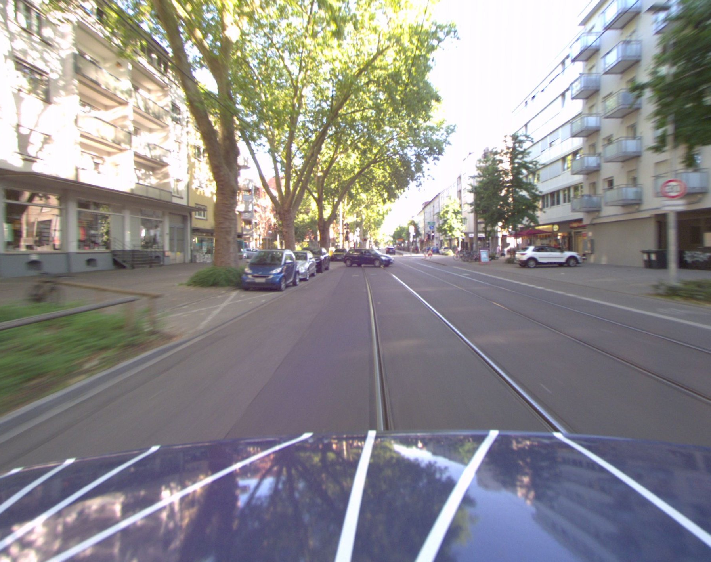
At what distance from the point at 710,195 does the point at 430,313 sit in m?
16.5

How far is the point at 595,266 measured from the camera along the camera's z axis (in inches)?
890

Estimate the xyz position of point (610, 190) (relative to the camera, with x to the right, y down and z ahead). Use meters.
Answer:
(15.93, -5.68, 21.31)

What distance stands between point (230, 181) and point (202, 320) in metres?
6.99

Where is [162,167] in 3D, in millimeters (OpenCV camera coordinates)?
(-14748, -8807, 27843)

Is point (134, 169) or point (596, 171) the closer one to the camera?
point (596, 171)

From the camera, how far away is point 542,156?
3242cm

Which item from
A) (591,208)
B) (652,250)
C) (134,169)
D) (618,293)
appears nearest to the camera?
(618,293)

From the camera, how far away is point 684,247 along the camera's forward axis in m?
19.3

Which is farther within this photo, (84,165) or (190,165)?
(190,165)

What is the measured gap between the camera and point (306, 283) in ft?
55.4

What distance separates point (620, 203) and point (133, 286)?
82.6 ft

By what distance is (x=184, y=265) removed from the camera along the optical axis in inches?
1104

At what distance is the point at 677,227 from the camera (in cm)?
1924

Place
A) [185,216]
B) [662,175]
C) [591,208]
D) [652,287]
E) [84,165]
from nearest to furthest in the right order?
1. [652,287]
2. [662,175]
3. [84,165]
4. [591,208]
5. [185,216]

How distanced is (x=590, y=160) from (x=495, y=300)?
19.5 m

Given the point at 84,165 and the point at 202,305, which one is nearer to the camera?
the point at 202,305

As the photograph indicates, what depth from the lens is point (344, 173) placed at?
45.1m

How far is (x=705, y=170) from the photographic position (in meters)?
15.6

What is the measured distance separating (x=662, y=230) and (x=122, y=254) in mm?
32107

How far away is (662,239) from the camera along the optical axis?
1916cm

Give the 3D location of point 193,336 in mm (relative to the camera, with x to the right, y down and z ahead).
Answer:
(-3146, 1058, 7383)

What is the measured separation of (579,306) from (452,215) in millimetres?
50903
